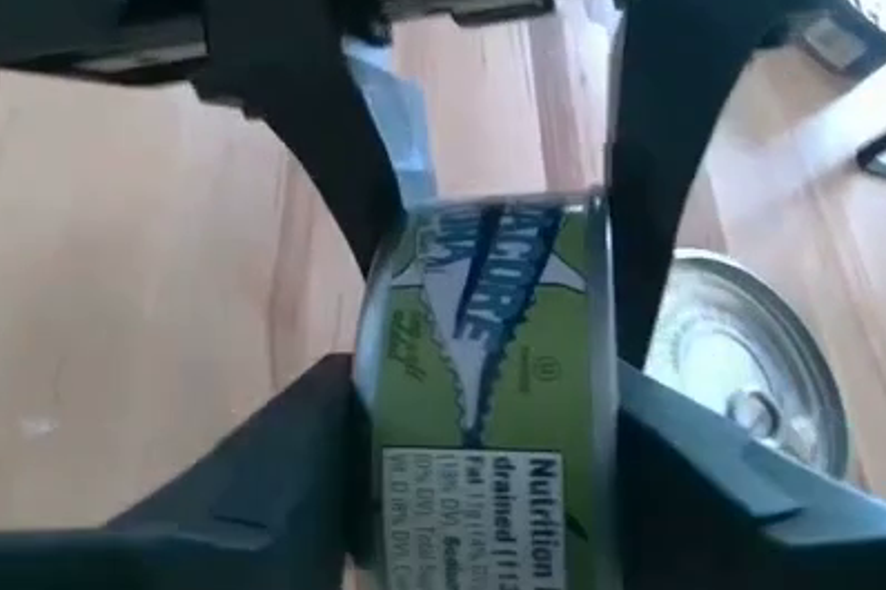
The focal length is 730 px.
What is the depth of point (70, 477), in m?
0.162
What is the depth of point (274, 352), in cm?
19.6
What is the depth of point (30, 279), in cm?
17.8
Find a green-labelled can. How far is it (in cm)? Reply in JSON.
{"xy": [488, 582], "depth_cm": 8.2}
